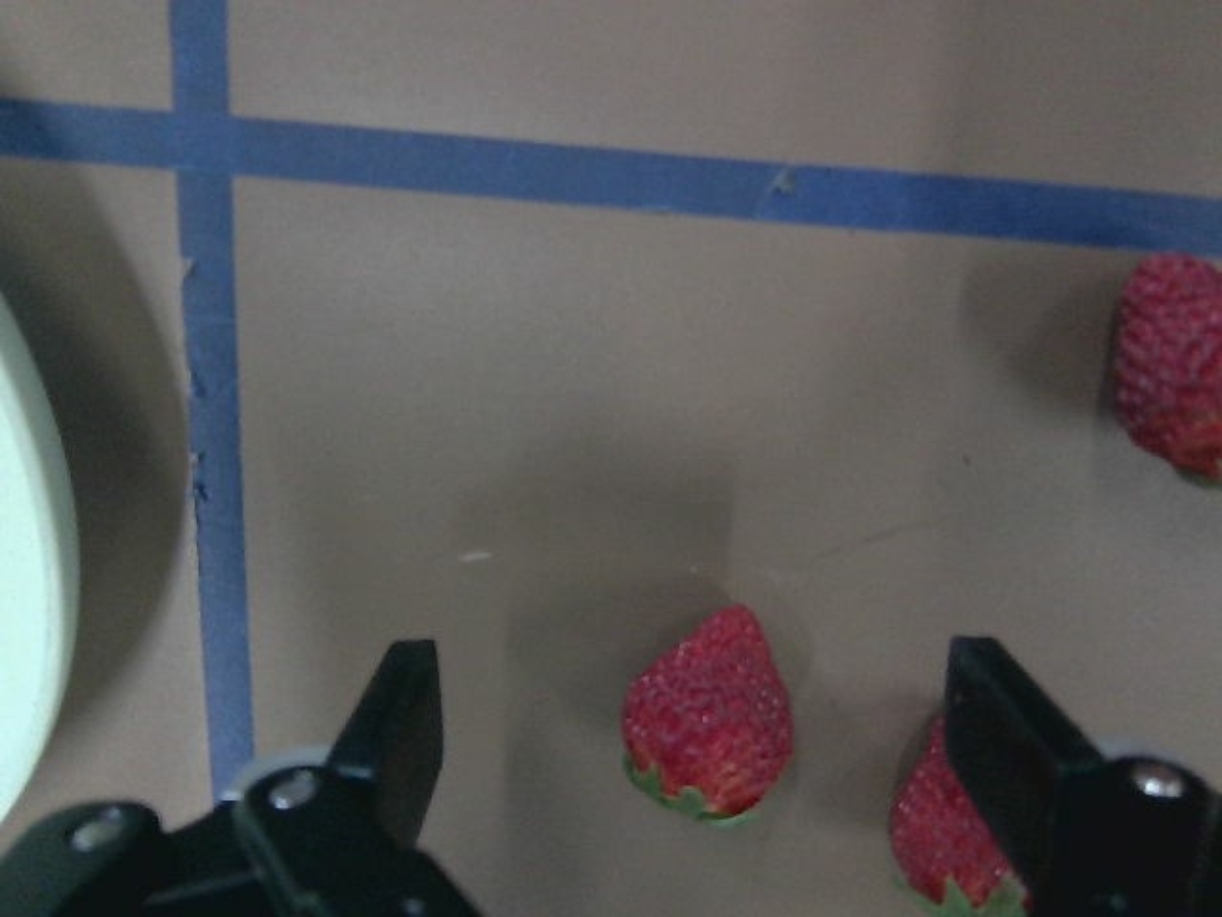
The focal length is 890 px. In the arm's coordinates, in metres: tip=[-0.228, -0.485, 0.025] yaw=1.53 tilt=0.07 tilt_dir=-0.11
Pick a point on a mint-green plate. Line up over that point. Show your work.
Mint-green plate: pixel (41, 564)
Going straight down, the gripper lands at: (690, 666)
Error right in the image: about -0.115 m
Error up in the image: about 0.020 m
Image right, in the arm's axes = (cos(yaw), sin(yaw)) = (cos(1.53), sin(1.53)) = (0.041, 0.999)
Image up, in the arm's axes = (-sin(yaw), cos(yaw)) = (-0.999, 0.041)
Move = error right * image right + error up * image up = -0.115 * (0.041, 0.999) + 0.020 * (-0.999, 0.041) = (-0.025, -0.114) m
Target = tip + move = (-0.228, -0.485) + (-0.025, -0.114) = (-0.253, -0.599) m
Length of the move = sqrt((-0.025)^2 + (-0.114)^2) = 0.117 m
Lined up already (within 0.02 m)? 0.117 >= 0.02, so no
